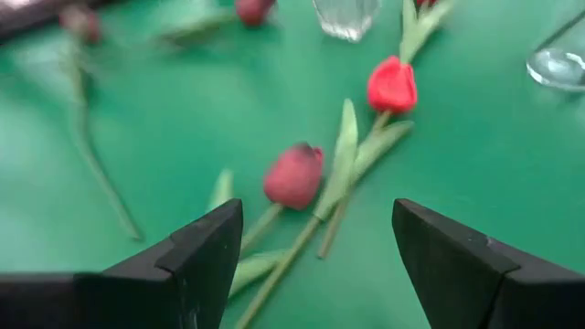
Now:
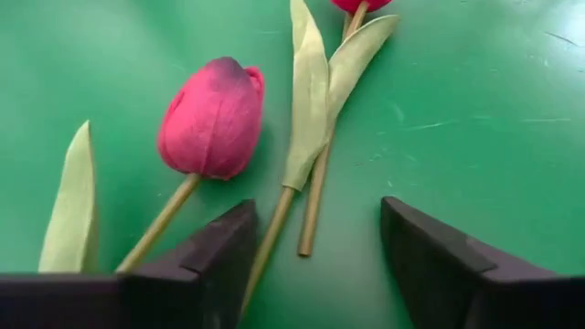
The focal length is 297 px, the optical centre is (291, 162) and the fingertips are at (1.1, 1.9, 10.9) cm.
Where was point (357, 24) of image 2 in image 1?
[382, 124]
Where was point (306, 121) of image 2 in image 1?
[335, 182]
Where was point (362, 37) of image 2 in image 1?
[382, 136]
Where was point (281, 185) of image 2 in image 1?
[314, 215]
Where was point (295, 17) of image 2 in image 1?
[344, 119]
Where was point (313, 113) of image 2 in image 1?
[340, 178]
